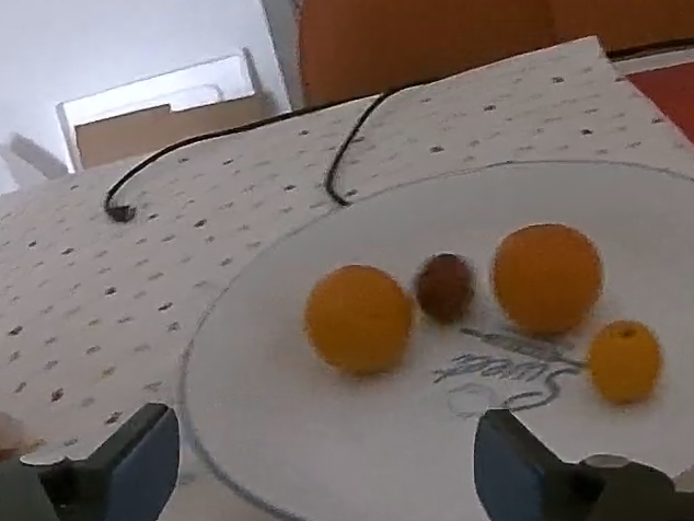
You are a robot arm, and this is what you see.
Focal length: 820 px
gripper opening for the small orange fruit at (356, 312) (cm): 3.8
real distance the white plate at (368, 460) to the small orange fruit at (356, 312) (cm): 5.3
